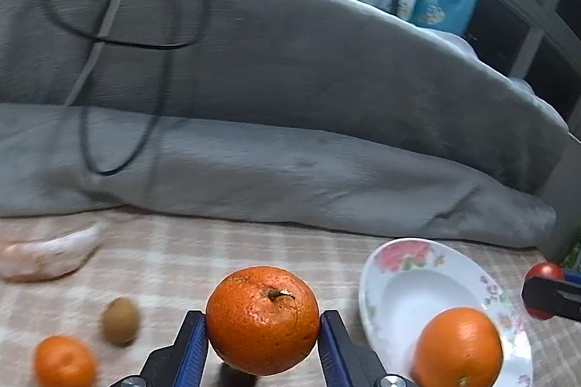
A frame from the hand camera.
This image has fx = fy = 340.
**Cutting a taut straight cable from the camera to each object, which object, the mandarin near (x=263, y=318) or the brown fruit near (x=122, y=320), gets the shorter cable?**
the mandarin

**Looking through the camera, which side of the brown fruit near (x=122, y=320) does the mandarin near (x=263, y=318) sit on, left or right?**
right

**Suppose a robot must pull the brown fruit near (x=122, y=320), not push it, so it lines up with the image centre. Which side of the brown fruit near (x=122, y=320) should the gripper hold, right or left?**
right

